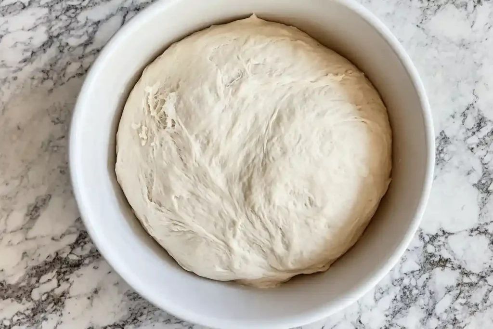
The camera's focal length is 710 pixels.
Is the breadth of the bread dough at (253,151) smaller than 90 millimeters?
No
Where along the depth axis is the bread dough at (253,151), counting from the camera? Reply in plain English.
The camera's distance to the bread dough at (253,151) comes out to 496 millimeters.
